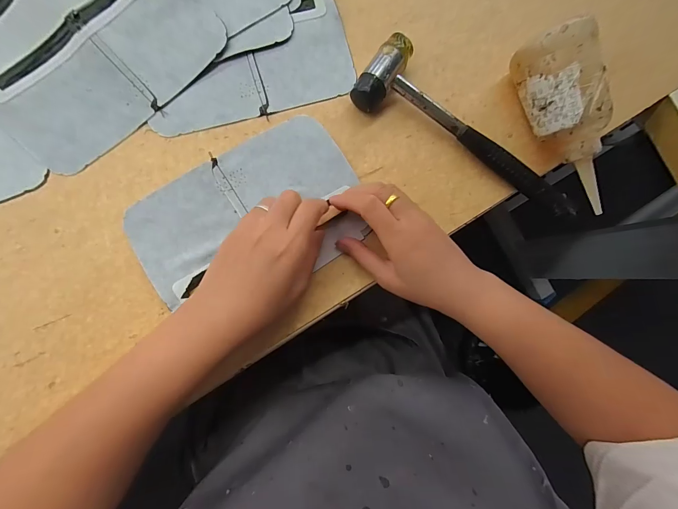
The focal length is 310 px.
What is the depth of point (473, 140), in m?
0.282
